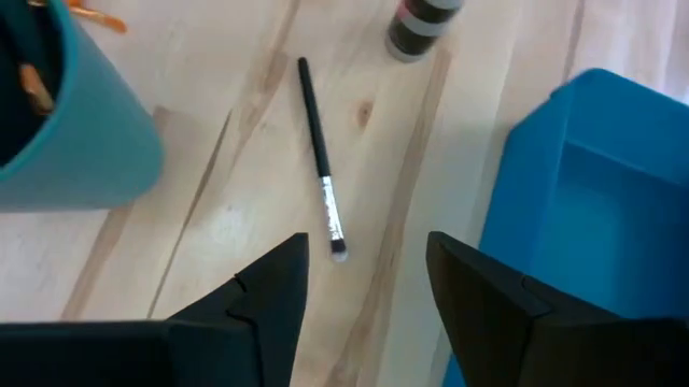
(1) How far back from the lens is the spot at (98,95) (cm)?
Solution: 12.0 cm
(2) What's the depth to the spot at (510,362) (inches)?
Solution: 2.5 in
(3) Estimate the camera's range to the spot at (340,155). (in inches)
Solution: 9.2 in
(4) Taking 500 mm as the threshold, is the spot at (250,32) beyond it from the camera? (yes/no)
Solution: no
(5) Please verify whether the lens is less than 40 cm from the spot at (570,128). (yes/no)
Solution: yes
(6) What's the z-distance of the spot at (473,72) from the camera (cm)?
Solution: 25.8 cm
